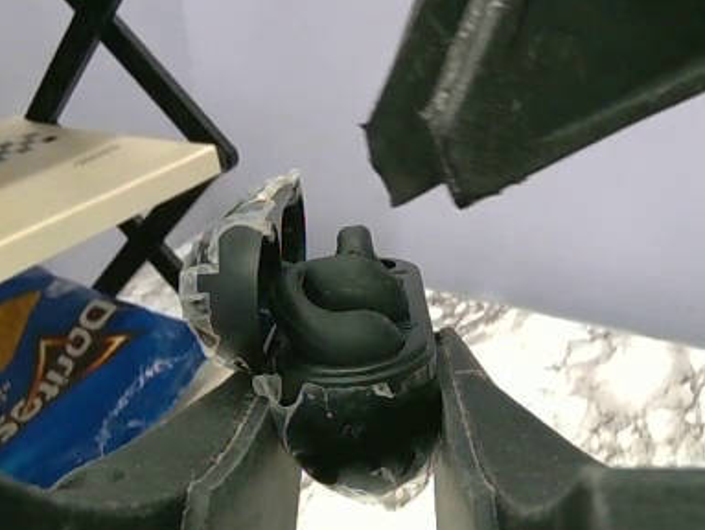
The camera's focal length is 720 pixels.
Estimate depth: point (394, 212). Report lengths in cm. 85.5 cm
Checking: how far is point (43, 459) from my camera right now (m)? 0.534 m
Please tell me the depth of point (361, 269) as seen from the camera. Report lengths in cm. 12.7 cm
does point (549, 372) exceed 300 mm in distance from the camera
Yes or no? yes
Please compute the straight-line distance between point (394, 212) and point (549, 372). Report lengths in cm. 28.6 cm
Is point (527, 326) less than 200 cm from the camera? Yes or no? yes
